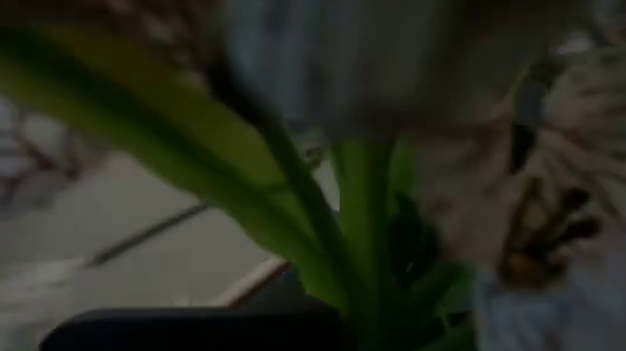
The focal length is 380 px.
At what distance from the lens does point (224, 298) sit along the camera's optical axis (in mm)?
591

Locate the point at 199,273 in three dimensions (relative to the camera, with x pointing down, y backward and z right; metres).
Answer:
(0.433, -1.713, -0.501)

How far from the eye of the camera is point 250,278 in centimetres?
63.7

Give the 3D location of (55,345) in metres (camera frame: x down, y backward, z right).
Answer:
(0.016, -0.037, -0.024)

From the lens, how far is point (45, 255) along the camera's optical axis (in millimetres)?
1671

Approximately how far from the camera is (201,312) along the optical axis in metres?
0.036

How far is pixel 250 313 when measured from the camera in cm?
3.6

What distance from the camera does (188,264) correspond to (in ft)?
5.745

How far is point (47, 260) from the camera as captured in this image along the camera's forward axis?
164.9 cm

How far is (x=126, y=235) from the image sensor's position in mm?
1842

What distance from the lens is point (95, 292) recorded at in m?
1.558

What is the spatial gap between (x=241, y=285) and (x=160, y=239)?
1.386 metres

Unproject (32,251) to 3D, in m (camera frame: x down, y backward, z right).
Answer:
(0.327, -1.679, -1.211)
